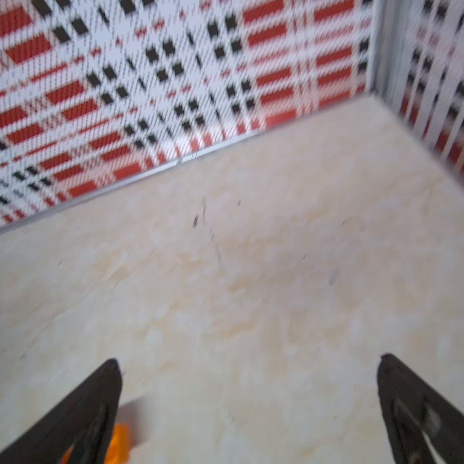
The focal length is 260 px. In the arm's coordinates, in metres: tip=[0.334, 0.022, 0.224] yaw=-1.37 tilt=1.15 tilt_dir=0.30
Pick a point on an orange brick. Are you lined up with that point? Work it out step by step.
Orange brick: pixel (120, 439)
Spot straight below the gripper: (293, 426)
Error right in the image ≈ -0.186 m
Error up in the image ≈ -0.010 m
Image right, in the arm's axes = (cos(yaw), sin(yaw)) = (cos(-1.37), sin(-1.37)) = (0.199, -0.980)
Image up, in the arm's axes = (-sin(yaw), cos(yaw)) = (0.980, 0.199)
Move = error right × image right + error up × image up = -0.186 × (0.199, -0.980) + (-0.010) × (0.980, 0.199) = (-0.047, 0.180) m
New position = tip + move = (0.334, 0.022) + (-0.047, 0.180) = (0.287, 0.202) m
Length of the move = √((-0.047)² + 0.180²) = 0.186 m
Lined up (within 0.02 m)? 0.186 ≥ 0.02, so no
